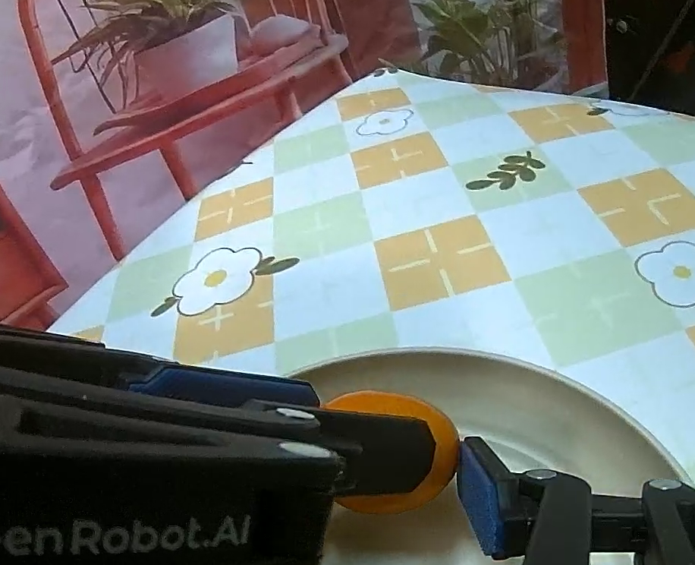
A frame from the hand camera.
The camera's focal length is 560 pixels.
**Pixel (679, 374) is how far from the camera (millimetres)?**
Close to 175 millimetres.

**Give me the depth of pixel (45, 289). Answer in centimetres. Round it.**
Around 75 centimetres.

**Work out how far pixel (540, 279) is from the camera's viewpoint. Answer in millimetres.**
That's 233 millimetres.

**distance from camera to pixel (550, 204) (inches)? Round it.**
Close to 11 inches.

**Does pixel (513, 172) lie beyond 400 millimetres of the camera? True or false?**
false

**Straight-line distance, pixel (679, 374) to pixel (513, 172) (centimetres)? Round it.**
About 16 centimetres.

